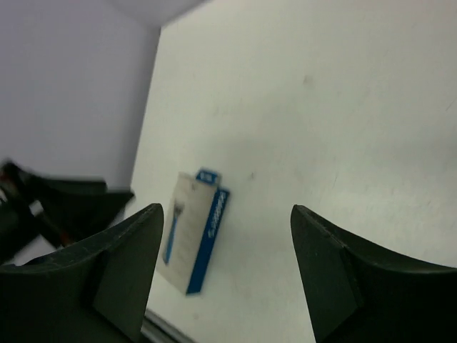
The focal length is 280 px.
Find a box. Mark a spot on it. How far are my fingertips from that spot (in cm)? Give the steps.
Where the fingertips would meet: pixel (221, 205), depth: about 14.9 cm
Box: pixel (198, 199), depth: about 48.5 cm
Forward = object depth - fingertip depth = 48.5 - 14.9 = 33.6 cm
Right of the fingertips: about -4.6 cm
Down from the fingertips: about 3.2 cm
Distance = sqrt(forward^2 + right^2 + down^2) = sqrt(33.6^2 + (-4.6)^2 + 3.2^2) = 34.1 cm
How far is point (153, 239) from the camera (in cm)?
13.2
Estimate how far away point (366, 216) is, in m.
0.328
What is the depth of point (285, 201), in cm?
40.8
